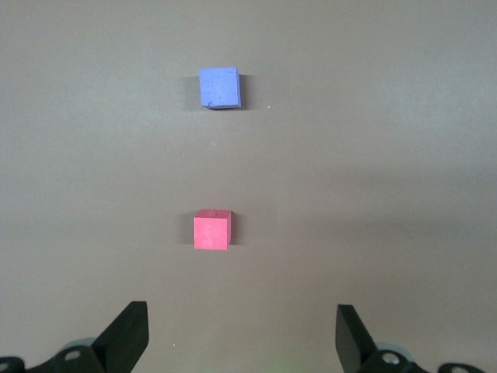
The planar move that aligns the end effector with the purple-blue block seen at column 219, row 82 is 6.1cm to the left and 22.3cm up.
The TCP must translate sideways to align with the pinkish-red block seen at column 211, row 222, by 8.0cm to the left.
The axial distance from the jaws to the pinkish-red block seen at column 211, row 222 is 40.1cm.
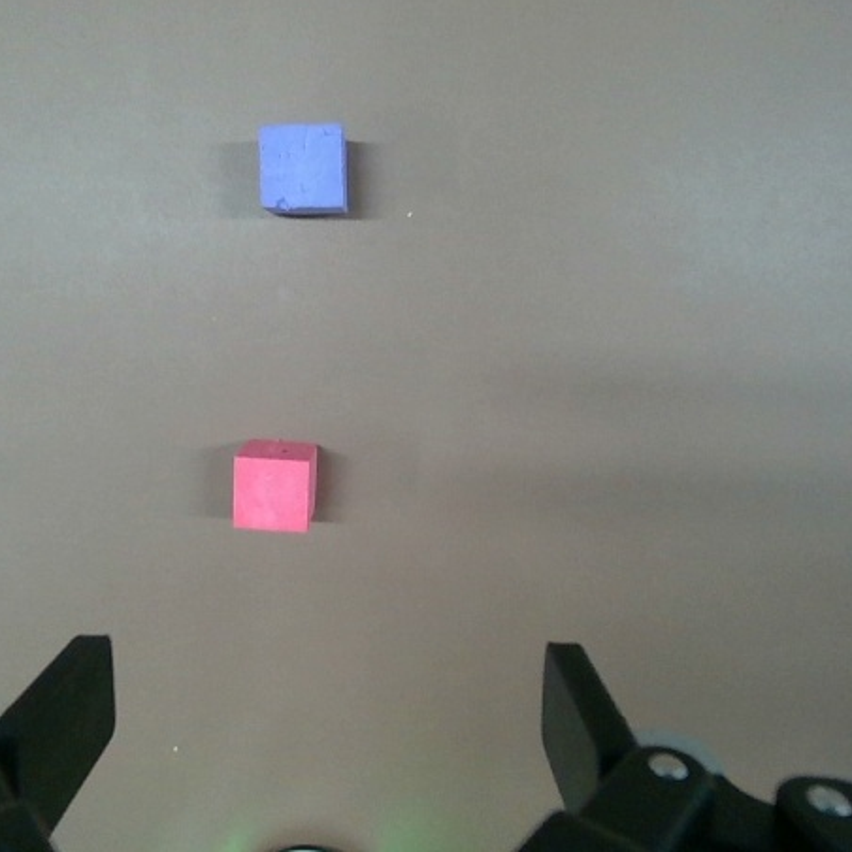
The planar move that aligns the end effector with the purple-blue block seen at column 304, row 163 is 4.2cm to the left and 20.7cm up.
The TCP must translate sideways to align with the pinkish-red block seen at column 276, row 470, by 6.8cm to the left.
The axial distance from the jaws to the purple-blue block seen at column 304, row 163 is 38.7cm.
